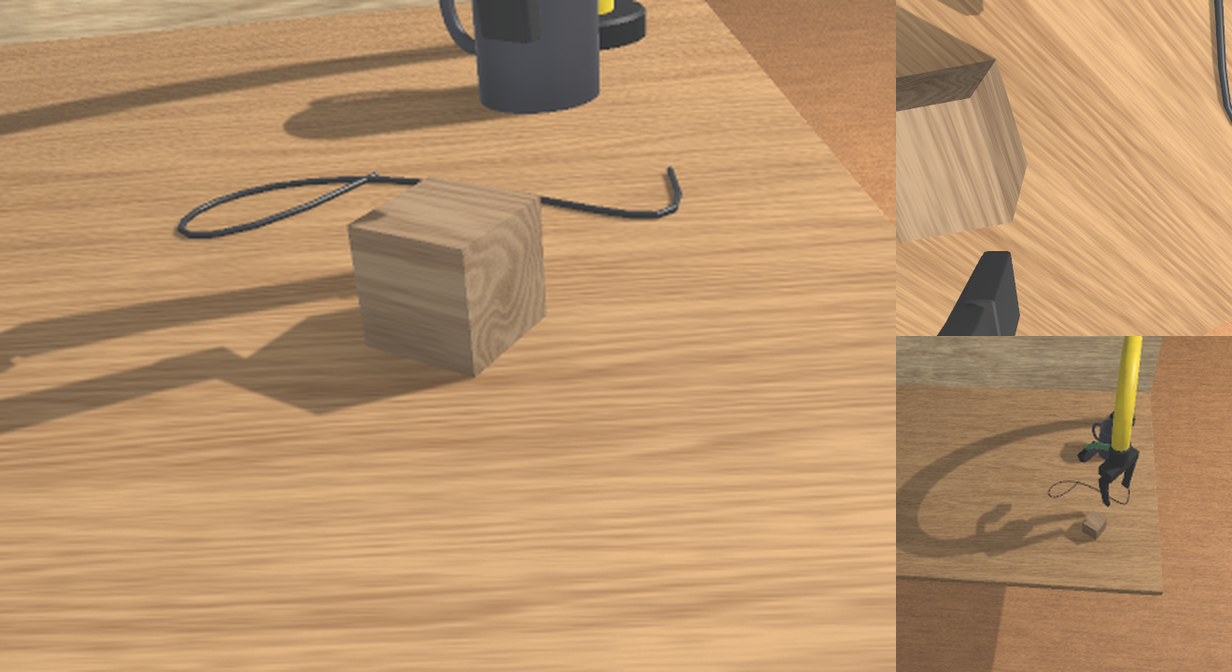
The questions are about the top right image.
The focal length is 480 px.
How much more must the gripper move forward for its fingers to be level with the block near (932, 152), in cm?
5.3 cm
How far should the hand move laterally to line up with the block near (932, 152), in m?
0.073 m to the left
